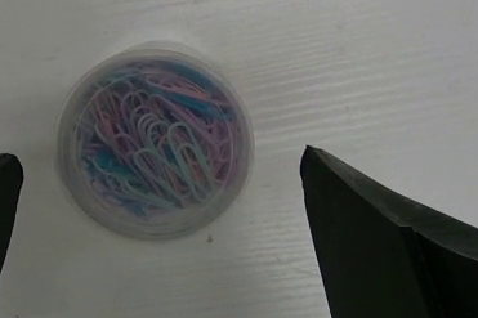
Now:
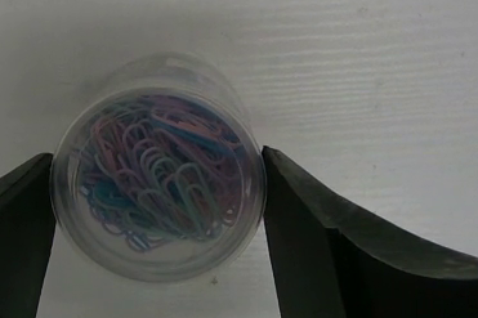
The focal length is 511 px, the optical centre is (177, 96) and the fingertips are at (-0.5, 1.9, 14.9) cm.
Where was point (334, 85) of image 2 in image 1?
[298, 33]
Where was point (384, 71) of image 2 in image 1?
[342, 15]
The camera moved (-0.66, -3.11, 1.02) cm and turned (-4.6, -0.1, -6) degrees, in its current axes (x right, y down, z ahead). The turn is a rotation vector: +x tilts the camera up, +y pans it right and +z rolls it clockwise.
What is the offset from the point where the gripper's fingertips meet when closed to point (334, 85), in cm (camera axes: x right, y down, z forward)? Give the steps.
Match in image 1: (298, 33)
Lens distortion: small
Without the rotation = (298, 33) rotated by (4.6, 0.1, 6) degrees = (309, 4)
Disparity in y = 4 - 85 = -81 px
Pixels from centre = 4 - 96 = -92 px
Depth = (focal length * move down - pixels from centre * move ahead) / disparity = (511 * (-3.11) - (-92) * 1.02) / (-81) = (-1589.21 - (-93.84)) / (-81) = -1495.37 / (-81) = 18.5 cm
Right of the camera = (x - centre x) * depth / focal length = (334 - 177) * 18.5 / 511 = 5.7 cm
Down from the camera = (y - centre y) * depth / focal length = (85 - 96) * 18.5 / 511 = -0.4 cm
Offset = (right, down, depth) - fingertips = (5.7, -0.4, 18.5) - (-0.5, 1.9, 14.9) = (6.2, -2.3, 3.6) cm
Between the fingers? no
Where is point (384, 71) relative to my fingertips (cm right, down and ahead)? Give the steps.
Match in image 1: (342, 15)
Lens distortion: small
Without the rotation = (342, 15) rotated by (4.6, 0.1, 6) degrees = (355, -10)
Disparity in y = -10 - 71 = -81 px
Pixels from centre = -10 - 96 = -106 px
Depth = (focal length * move down - pixels from centre * move ahead) / disparity = (511 * (-3.11) - (-106) * 1.02) / (-81) = (-1589.21 - (-108.12)) / (-81) = -1481.09 / (-81) = 18.3 cm
Right of the camera = (x - centre x) * depth / focal length = (384 - 177) * 18.3 / 511 = 7.4 cm
Down from the camera = (y - centre y) * depth / focal length = (71 - 96) * 18.3 / 511 = -0.9 cm
Offset = (right, down, depth) - fingertips = (7.4, -0.9, 18.3) - (-0.5, 1.9, 14.9) = (7.9, -2.8, 3.4) cm
Between the fingers? no
